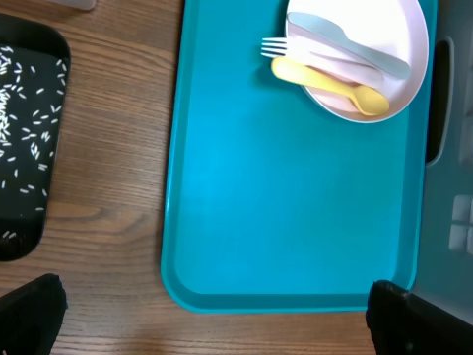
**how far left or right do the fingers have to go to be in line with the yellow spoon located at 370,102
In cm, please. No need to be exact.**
Right by 17 cm.

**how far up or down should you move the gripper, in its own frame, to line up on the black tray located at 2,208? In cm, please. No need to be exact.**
Down by 7 cm.

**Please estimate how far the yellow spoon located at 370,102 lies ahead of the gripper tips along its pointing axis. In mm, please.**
285 mm.

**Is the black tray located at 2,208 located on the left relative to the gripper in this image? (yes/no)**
Yes.

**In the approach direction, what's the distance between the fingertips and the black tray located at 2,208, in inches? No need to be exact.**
6 in.

